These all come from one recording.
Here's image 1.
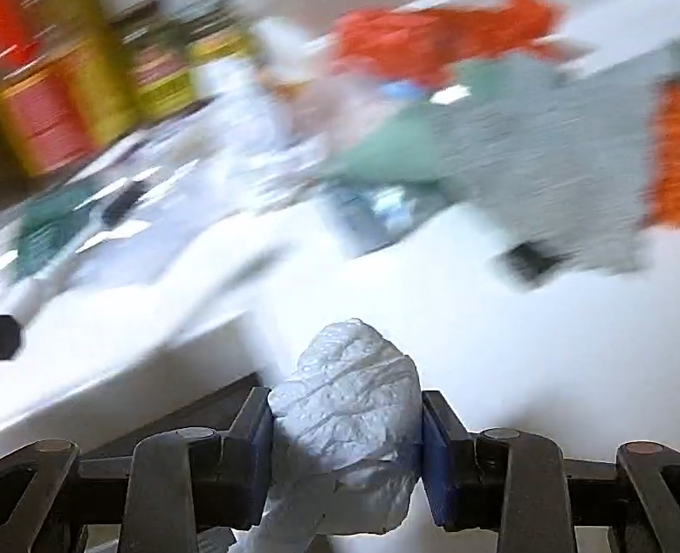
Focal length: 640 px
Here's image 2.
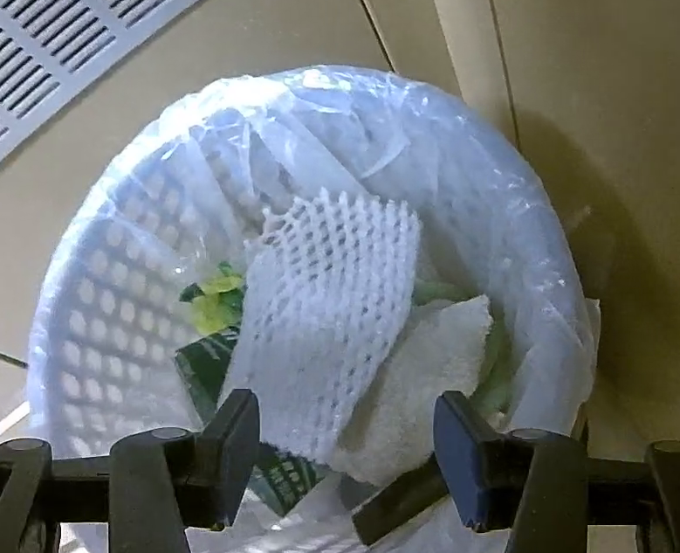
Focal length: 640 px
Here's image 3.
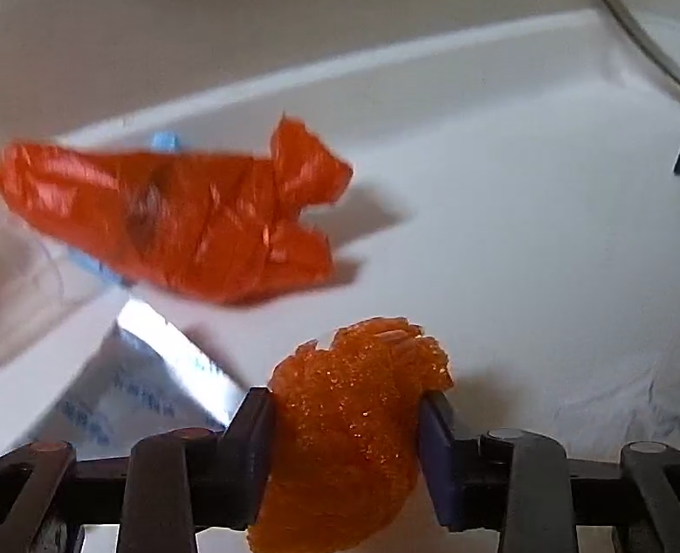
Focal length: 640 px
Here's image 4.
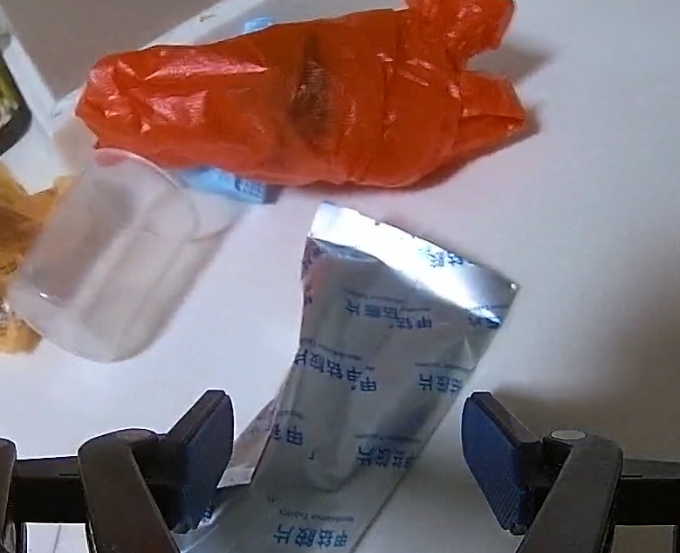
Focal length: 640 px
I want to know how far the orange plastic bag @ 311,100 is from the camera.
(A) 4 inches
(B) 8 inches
B

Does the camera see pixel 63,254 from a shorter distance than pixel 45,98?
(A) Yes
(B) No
A

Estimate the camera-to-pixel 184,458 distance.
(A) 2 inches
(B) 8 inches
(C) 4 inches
C

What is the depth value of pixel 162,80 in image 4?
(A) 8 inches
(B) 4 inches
A

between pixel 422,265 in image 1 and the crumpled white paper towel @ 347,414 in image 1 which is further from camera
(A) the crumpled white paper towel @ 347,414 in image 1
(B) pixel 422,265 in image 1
B

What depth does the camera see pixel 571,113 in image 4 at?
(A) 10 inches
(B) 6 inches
A

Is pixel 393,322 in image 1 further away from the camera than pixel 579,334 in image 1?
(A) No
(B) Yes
B

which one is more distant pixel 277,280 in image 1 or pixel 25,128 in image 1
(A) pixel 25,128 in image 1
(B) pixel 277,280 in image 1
A

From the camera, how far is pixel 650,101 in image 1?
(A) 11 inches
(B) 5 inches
A

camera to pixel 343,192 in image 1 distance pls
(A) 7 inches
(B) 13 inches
B

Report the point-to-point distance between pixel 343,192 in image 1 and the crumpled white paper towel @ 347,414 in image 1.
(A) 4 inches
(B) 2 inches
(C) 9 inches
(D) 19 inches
C

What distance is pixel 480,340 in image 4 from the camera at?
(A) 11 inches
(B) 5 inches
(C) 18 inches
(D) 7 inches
D

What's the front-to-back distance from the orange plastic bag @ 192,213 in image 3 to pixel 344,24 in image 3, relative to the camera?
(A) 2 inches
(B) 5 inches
B

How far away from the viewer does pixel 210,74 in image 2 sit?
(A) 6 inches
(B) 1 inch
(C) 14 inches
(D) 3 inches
C

